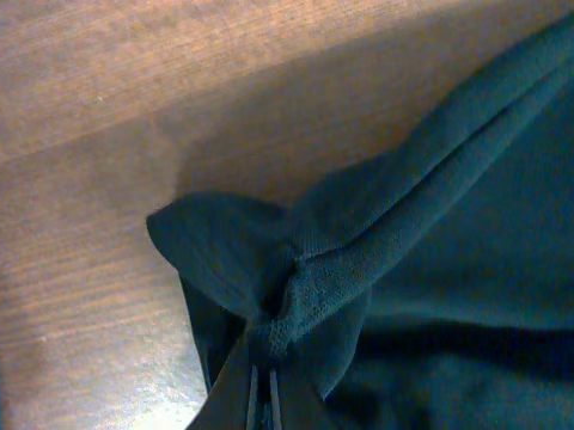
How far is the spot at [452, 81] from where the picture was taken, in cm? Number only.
19.2
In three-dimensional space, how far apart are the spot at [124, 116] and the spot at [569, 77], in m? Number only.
0.216
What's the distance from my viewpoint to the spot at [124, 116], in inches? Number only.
7.9
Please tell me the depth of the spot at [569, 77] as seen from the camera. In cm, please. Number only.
18.4
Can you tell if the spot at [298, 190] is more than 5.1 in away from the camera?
Yep.
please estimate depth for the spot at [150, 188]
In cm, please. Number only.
20.3
